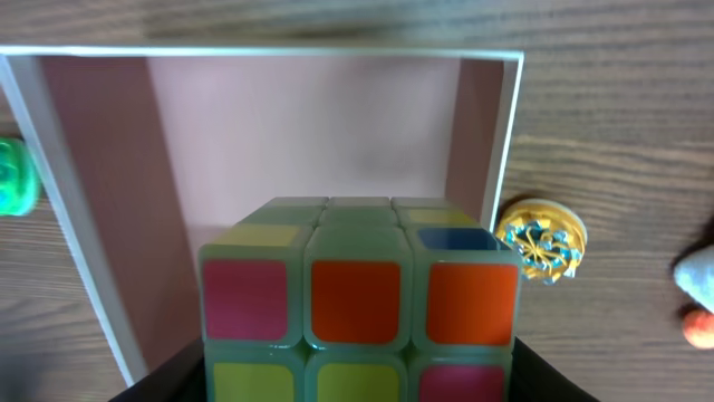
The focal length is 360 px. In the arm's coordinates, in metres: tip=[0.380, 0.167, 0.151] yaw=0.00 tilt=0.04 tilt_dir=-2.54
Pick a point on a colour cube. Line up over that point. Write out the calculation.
Colour cube: at (360, 286)
Going straight down, the gripper lands at: (363, 149)
Error right in the image ≈ 0.002 m
Error up in the image ≈ 0.033 m, ignoring height (the point only appears below the landing spot because of the viewpoint)
Image right, in the arm's axes = (cos(yaw), sin(yaw)) = (cos(0.00), sin(0.00)) = (1.000, 0.000)
Image up, in the arm's axes = (-sin(yaw), cos(yaw)) = (0.000, 1.000)
Move = error right * image right + error up * image up = 0.002 * (1.000, 0.000) + 0.033 * (0.000, 1.000) = (0.002, 0.033) m
New position = tip + move = (0.380, 0.167) + (0.002, 0.033) = (0.382, 0.200) m
Distance to move = sqrt(0.002^2 + 0.033^2) = 0.033 m
Lined up already (within 0.02 m)? 0.033 >= 0.02, so no
